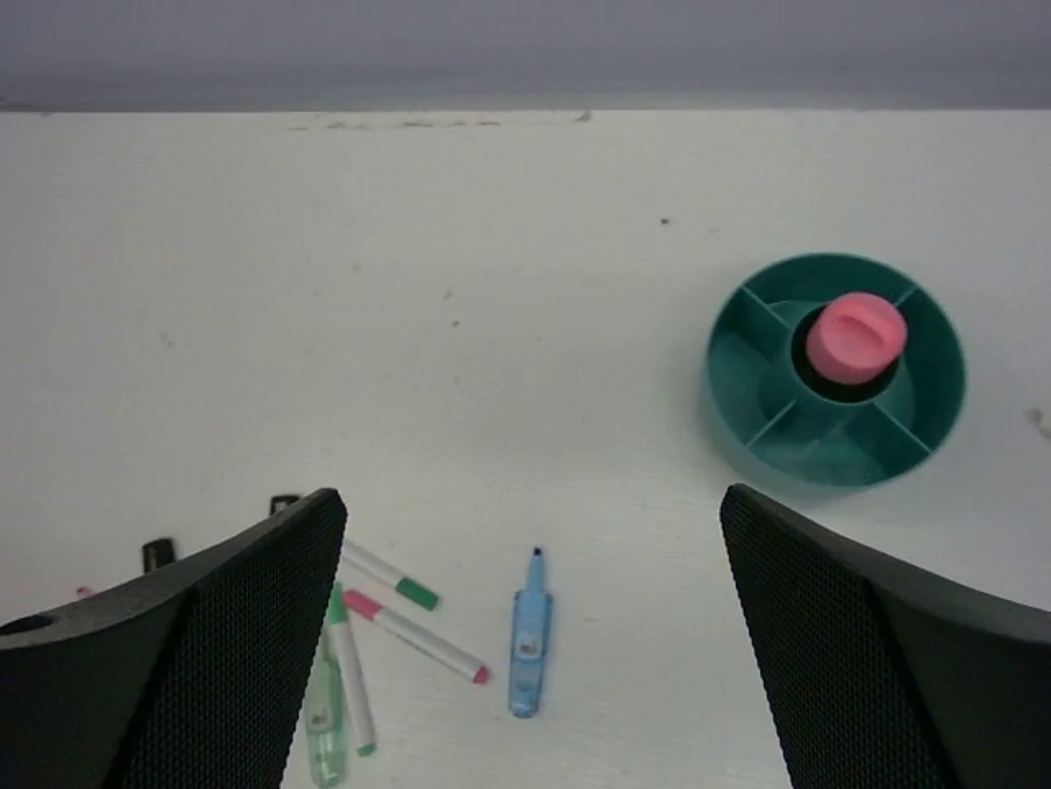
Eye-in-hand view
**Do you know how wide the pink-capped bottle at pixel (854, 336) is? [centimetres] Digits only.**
4.4

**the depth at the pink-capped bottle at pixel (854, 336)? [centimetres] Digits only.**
32.6

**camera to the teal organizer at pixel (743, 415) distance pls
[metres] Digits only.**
0.421

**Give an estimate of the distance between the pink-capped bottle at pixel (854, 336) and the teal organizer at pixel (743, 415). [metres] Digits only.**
0.107

